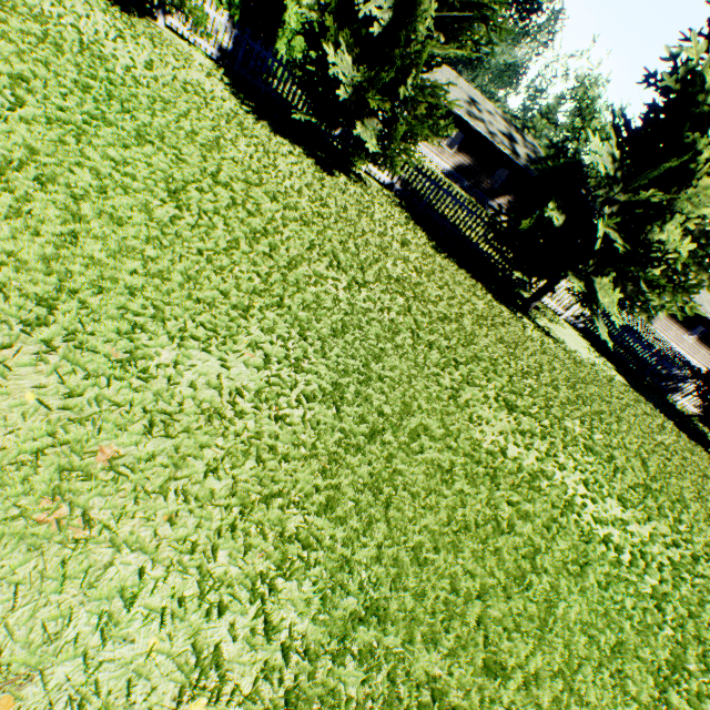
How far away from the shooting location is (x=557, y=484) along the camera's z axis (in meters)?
4.87

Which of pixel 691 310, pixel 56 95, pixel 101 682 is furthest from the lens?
pixel 691 310

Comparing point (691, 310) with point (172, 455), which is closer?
point (172, 455)

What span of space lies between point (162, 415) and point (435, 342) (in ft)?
14.1

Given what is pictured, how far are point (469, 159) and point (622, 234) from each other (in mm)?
26070

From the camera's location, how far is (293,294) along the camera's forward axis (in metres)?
4.50

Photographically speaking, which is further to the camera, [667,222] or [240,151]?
[667,222]

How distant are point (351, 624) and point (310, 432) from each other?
1.35 m

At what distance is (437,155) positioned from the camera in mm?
30594

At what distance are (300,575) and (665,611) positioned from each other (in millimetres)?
4832

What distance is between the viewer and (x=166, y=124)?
5.90m

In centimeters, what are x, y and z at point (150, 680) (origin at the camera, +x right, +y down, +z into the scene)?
(-94, 150, 163)

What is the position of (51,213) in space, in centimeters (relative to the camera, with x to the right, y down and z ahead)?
(-267, -125, 312)

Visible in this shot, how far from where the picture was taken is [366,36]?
26.7ft

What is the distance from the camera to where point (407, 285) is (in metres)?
7.02

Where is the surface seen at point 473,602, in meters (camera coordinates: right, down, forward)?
(0.94, 1.98, 2.84)

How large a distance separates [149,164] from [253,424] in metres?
4.00

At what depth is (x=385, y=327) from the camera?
5273 millimetres

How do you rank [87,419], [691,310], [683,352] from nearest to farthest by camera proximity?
[87,419]
[691,310]
[683,352]

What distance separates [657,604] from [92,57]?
11.6 metres

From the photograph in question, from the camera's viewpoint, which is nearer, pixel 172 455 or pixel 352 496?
pixel 172 455

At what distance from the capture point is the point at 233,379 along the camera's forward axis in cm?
307

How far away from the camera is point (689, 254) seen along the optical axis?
8.42 m
